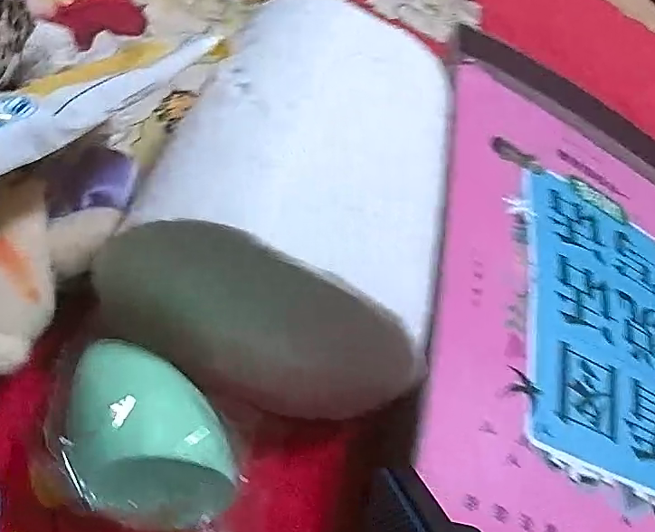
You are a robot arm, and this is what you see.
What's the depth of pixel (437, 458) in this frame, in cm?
18.0
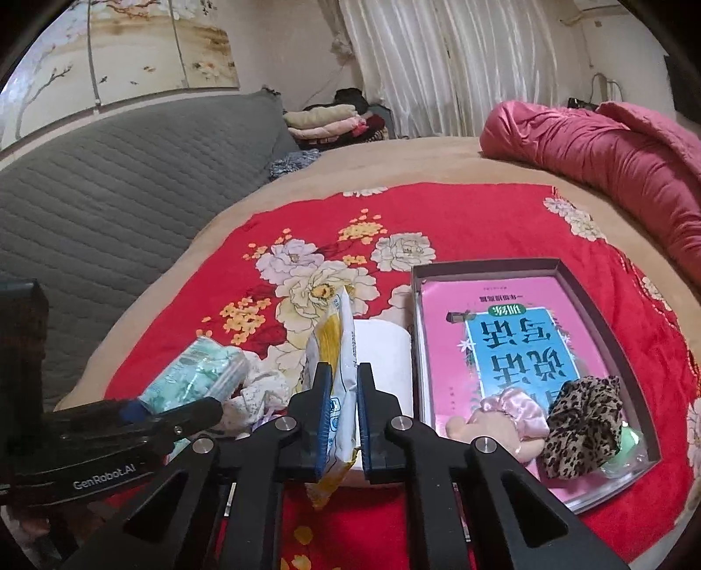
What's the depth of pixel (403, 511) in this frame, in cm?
15.7
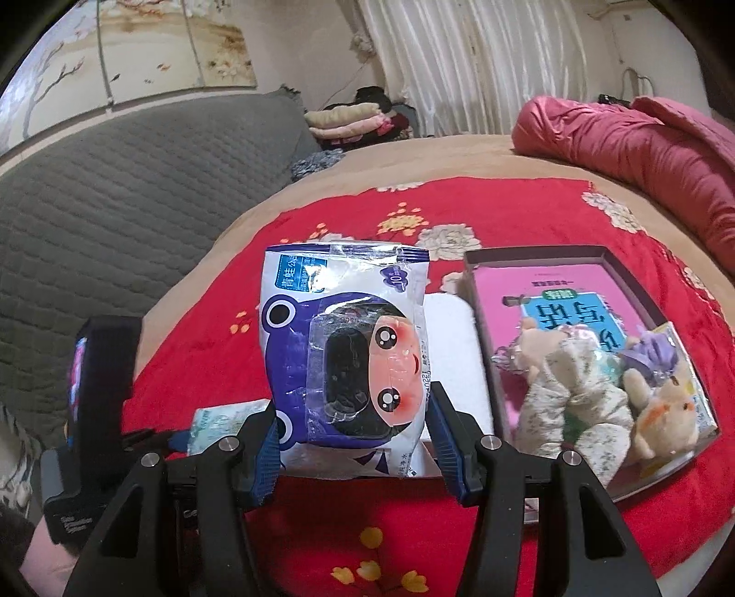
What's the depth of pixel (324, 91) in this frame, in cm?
204.6
